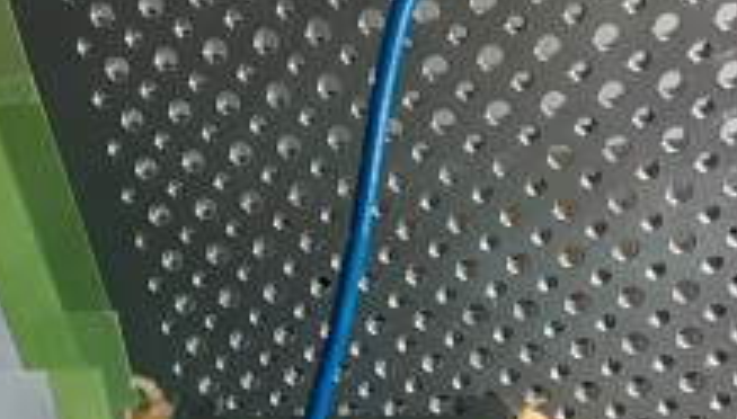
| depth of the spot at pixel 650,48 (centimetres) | 36.7 |
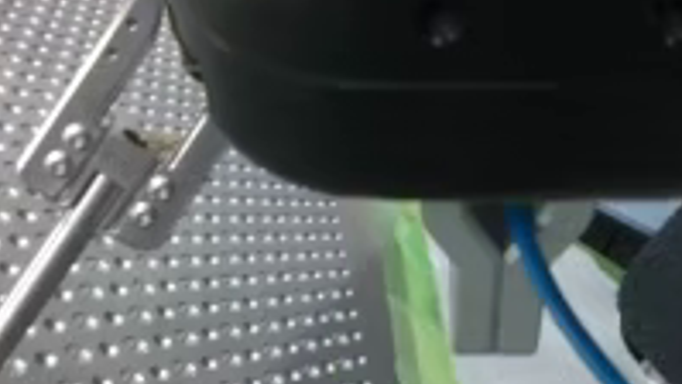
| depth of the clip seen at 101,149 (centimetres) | 21.6 |
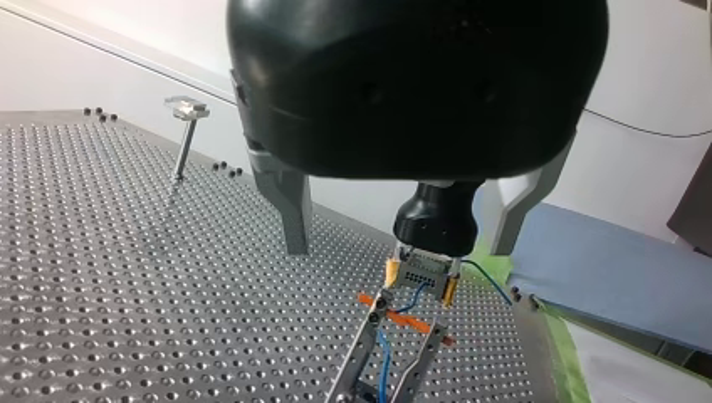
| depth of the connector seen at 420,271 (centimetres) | 45.3 |
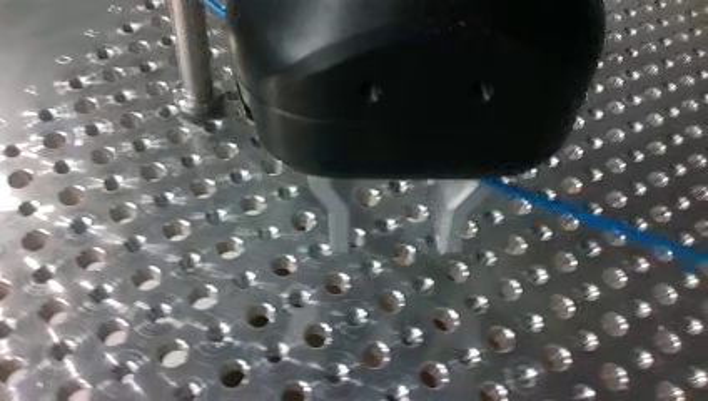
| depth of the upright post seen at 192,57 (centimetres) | 19.0 |
